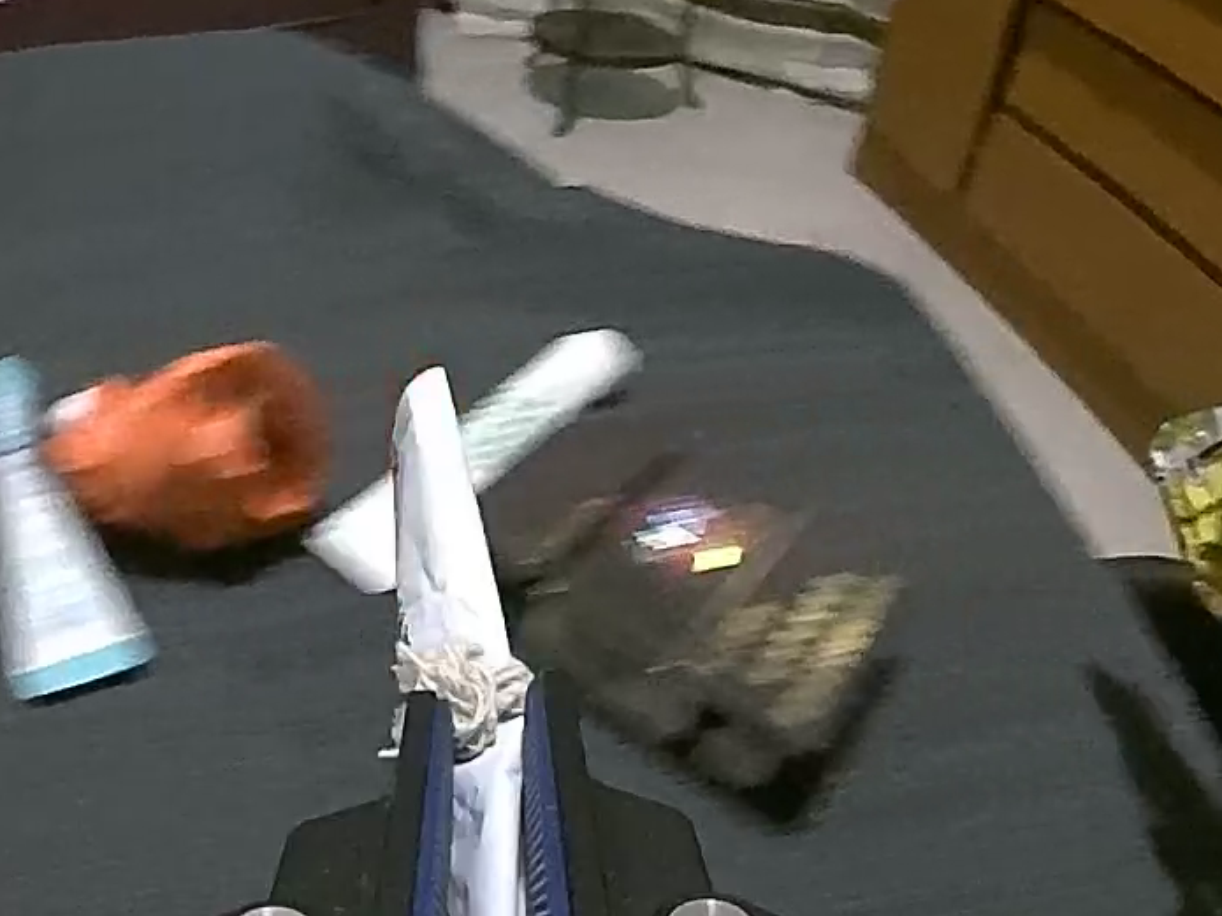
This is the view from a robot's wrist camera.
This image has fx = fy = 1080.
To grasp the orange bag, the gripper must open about 0.038 m.
